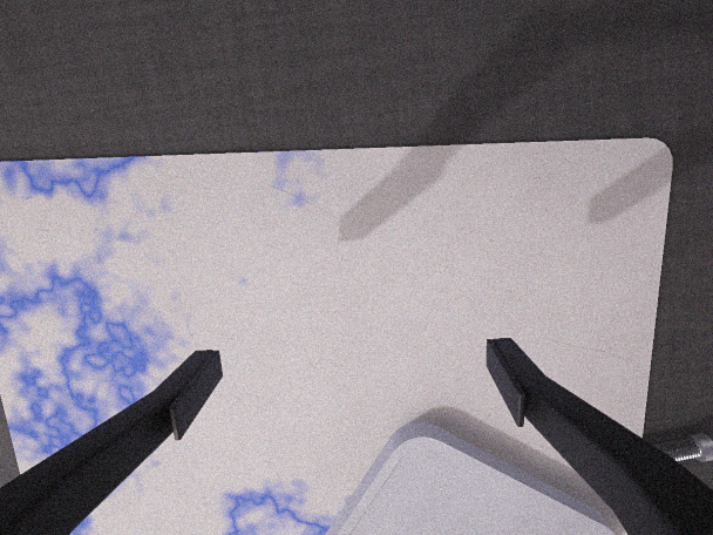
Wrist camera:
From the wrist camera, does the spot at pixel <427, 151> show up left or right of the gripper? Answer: right
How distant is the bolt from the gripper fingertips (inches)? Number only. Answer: 7.3
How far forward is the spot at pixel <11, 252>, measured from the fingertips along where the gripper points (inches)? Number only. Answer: 1.8
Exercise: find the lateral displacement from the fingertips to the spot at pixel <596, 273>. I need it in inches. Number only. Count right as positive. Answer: 4.3
